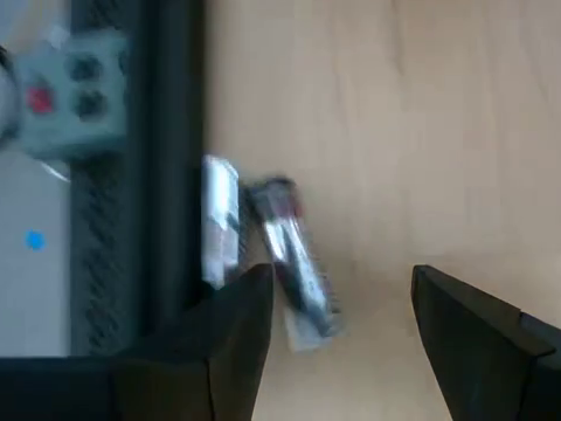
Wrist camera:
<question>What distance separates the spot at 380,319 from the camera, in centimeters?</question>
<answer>~11 centimeters.</answer>
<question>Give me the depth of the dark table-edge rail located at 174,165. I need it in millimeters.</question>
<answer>~107 millimeters.</answer>
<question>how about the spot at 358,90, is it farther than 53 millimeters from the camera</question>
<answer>Yes.</answer>
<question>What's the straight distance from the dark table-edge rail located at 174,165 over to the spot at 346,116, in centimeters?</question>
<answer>~5 centimeters.</answer>
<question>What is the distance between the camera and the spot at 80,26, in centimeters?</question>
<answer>~12 centimeters.</answer>
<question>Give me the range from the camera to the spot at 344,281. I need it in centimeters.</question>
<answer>~11 centimeters.</answer>
